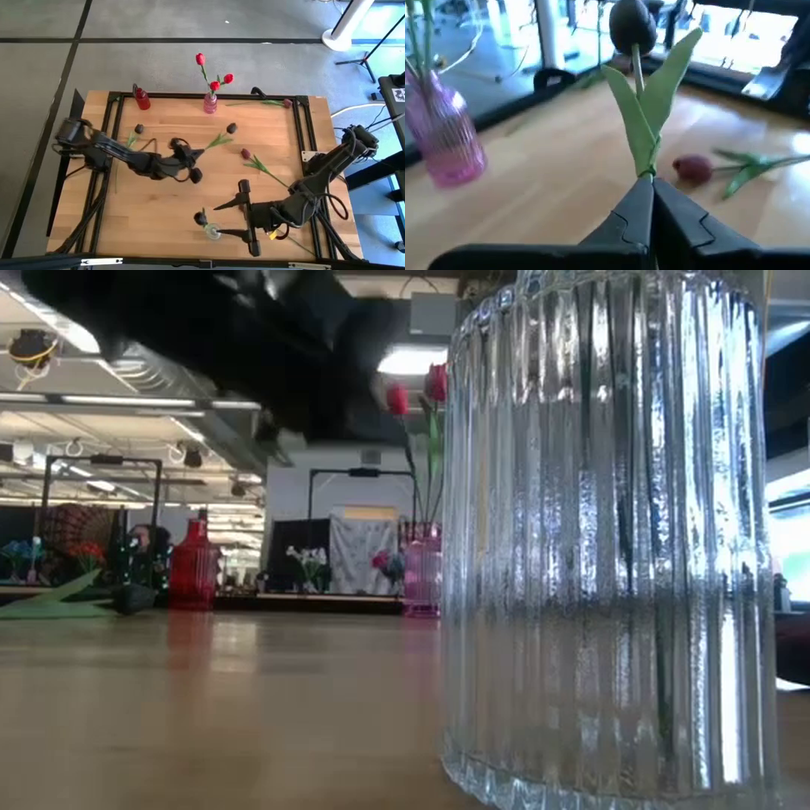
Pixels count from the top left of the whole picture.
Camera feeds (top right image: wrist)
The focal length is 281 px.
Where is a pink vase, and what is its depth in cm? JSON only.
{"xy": [444, 136], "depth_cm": 28.8}
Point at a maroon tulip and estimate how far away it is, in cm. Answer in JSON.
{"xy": [693, 167], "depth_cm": 33.3}
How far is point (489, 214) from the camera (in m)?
0.293
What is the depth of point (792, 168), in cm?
37.3
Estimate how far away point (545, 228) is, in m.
0.281
